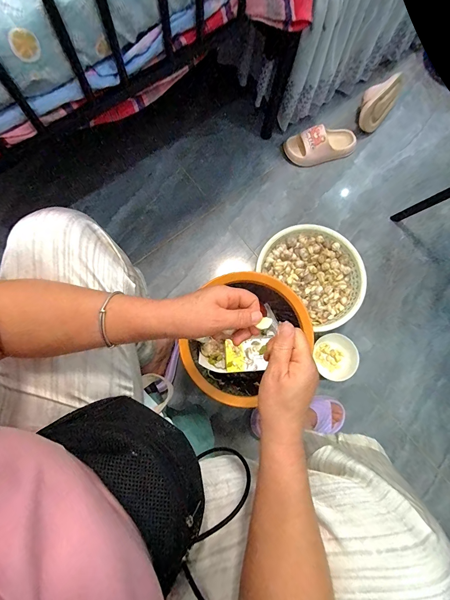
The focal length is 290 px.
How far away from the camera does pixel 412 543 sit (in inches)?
11.55

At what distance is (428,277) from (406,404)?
0.382 metres

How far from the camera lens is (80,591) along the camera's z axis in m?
0.194

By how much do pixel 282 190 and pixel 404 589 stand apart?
0.917 metres

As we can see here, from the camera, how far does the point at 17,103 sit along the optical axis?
432 mm

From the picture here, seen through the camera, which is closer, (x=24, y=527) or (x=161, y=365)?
(x=24, y=527)

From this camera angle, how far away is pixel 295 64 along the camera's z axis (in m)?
0.722

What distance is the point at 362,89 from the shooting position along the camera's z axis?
1.010m

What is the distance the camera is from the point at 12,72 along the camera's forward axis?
15.43 inches

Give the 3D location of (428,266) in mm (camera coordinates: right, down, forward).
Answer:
(623, -103, 888)

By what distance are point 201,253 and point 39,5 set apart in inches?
23.55

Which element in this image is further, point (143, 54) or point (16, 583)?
point (143, 54)

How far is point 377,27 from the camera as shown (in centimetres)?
83.5

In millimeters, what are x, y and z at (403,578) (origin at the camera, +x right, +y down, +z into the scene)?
(172, 268, 279)

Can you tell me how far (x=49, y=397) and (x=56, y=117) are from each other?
1.474 feet

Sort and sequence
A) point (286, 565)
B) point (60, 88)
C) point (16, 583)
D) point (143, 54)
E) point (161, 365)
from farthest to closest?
point (161, 365), point (143, 54), point (60, 88), point (286, 565), point (16, 583)

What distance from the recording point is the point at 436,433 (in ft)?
2.557

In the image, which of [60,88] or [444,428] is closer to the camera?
[60,88]

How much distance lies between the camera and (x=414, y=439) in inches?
30.58

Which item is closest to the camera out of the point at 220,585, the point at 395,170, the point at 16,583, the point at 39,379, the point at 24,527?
the point at 16,583

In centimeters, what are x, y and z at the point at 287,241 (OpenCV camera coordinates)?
(17.7, -16.4, 81.7)

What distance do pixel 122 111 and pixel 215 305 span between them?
0.468 m

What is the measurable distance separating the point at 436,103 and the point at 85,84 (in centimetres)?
117.3
